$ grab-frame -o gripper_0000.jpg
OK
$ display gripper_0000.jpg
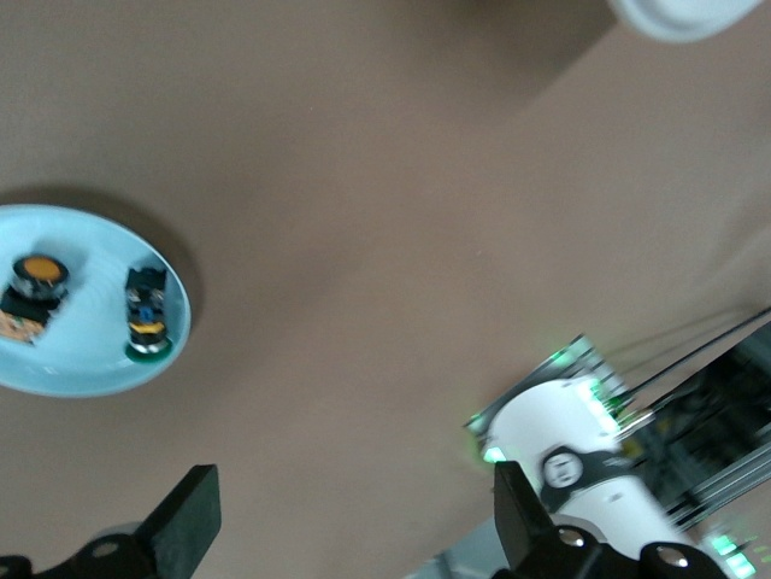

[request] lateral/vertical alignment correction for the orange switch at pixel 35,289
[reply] left 25.4 cm, then up 5.0 cm
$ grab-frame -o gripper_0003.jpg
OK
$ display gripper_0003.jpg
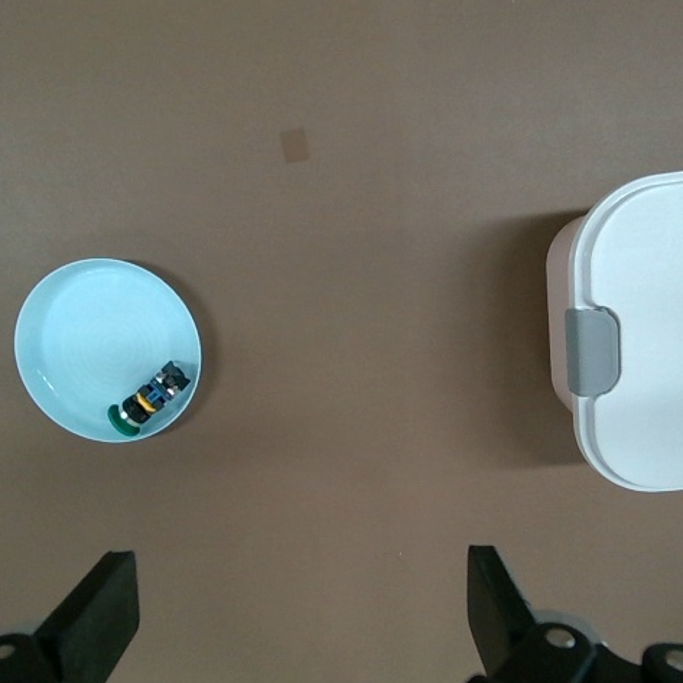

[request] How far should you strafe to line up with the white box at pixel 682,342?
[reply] right 25.9 cm
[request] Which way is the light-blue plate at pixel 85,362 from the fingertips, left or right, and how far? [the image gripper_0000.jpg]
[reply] left 27.0 cm
